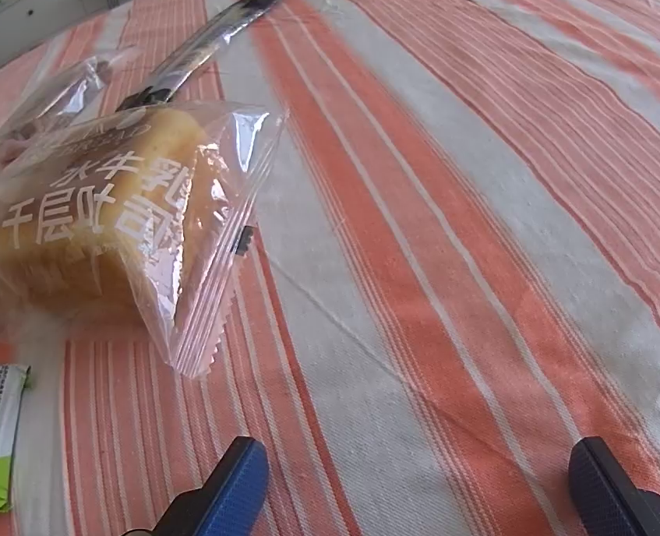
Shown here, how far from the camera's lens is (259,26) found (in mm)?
318

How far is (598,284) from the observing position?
0.447 feet

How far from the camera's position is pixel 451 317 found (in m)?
0.14

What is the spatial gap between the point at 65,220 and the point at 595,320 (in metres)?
0.16

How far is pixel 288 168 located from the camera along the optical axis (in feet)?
0.65

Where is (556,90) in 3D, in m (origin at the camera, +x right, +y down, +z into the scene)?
(0.111, -0.094, 0.214)

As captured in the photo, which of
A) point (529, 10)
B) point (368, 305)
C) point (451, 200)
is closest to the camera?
point (368, 305)

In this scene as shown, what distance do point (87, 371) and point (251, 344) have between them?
62 millimetres

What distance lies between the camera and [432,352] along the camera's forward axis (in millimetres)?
132

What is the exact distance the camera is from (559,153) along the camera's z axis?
0.18m

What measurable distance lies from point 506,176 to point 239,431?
0.13m

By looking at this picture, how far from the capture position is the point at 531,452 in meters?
0.11

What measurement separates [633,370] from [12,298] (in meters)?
0.20

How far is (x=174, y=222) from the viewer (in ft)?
0.43

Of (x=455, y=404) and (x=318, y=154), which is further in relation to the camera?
(x=318, y=154)

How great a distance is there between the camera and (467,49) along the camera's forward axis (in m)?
0.25

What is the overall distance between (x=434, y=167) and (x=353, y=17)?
0.601 ft

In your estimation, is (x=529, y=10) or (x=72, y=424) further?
(x=529, y=10)

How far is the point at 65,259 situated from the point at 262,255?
0.222 feet

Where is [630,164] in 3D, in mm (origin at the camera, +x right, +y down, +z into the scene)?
(125, -48, 172)

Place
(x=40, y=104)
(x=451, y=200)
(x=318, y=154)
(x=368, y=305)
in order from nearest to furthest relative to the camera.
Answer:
(x=368, y=305), (x=451, y=200), (x=318, y=154), (x=40, y=104)

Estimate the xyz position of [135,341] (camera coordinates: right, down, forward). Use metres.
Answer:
(-0.067, 0.023, 0.153)

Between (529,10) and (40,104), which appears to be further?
(529,10)
